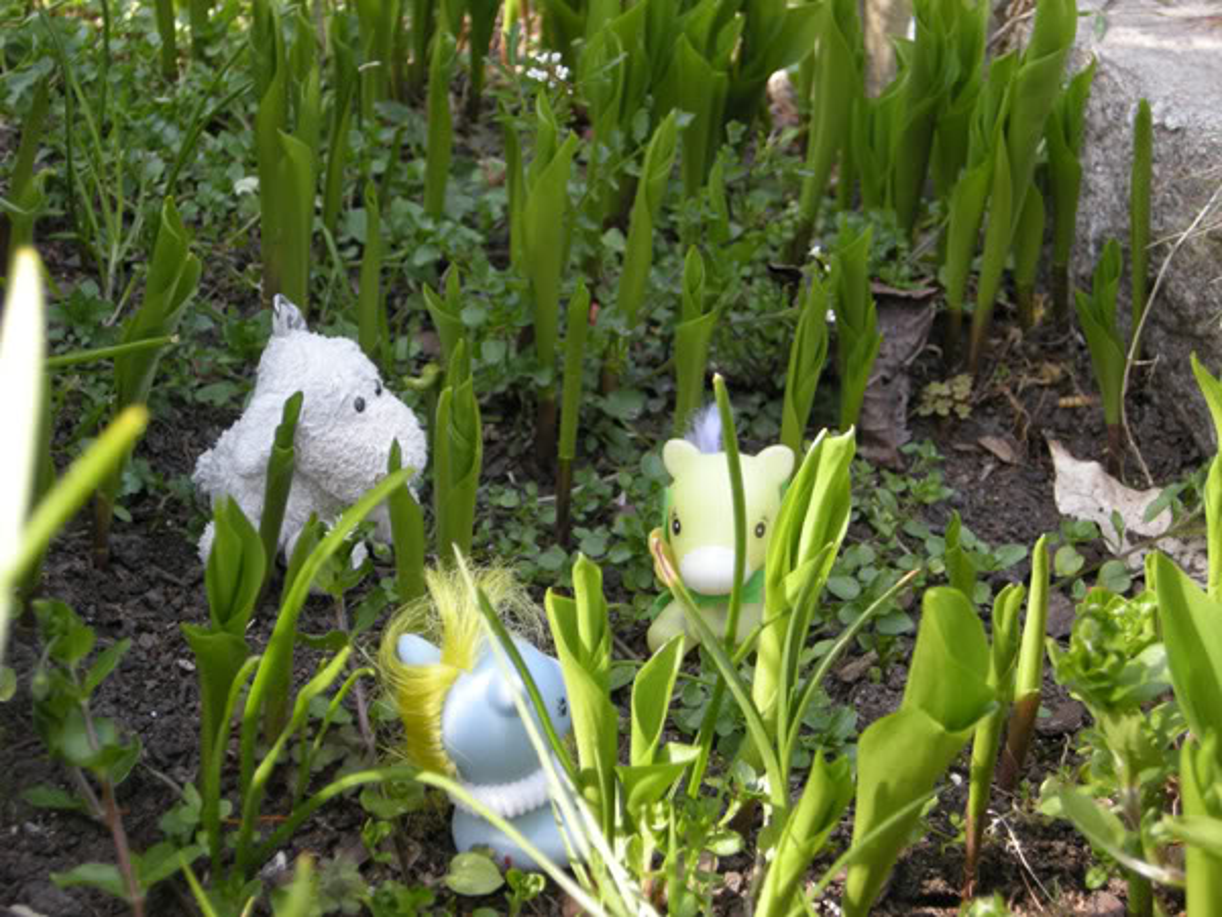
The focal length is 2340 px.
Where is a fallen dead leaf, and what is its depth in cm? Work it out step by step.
Pixel: (893, 382)
Edges: (876, 463), (907, 302)
Size in the image = sqrt((907 - 876)^2 + (463 - 302)^2) = 164 px
Actual size: about 5.5 cm
Distance from the camera = focal length * actual size / size in the image = 2340 * 5.5 / 164 = 78.5 cm
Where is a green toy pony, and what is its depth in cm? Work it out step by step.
Pixel: (715, 526)
Edges: (695, 644), (715, 406)
Size in the image = sqrt((715 - 695)^2 + (644 - 406)^2) = 239 px
Actual size: about 6.6 cm
Distance from the camera = focal length * actual size / size in the image = 2340 * 6.6 / 239 = 64.6 cm
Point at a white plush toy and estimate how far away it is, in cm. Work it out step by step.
Pixel: (322, 430)
Edges: (206, 561), (365, 357)
Size in the image = sqrt((365 - 206)^2 + (561 - 357)^2) = 259 px
Actual size: about 7.3 cm
Distance from the camera = focal length * actual size / size in the image = 2340 * 7.3 / 259 = 66.0 cm
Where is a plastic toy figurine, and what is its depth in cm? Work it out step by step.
Pixel: (477, 710)
Edges: (434, 571), (526, 869)
Size in the image = sqrt((526 - 434)^2 + (869 - 571)^2) = 312 px
Actual size: about 7.7 cm
Distance from the camera = focal length * actual size / size in the image = 2340 * 7.7 / 312 = 57.8 cm
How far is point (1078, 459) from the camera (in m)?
0.77
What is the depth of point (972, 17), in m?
0.77
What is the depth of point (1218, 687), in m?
0.52
